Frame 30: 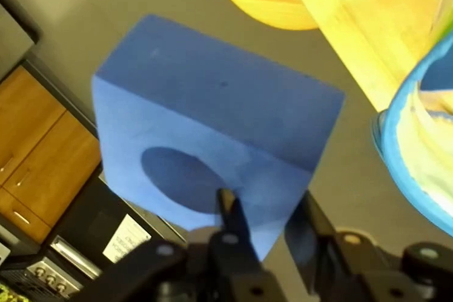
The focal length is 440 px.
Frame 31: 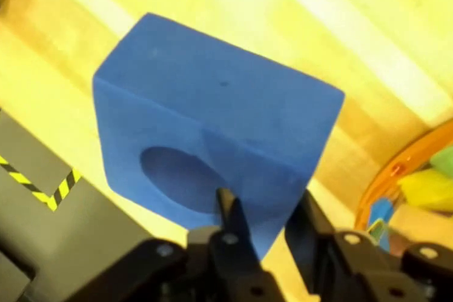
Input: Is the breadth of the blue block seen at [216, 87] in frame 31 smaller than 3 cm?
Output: No
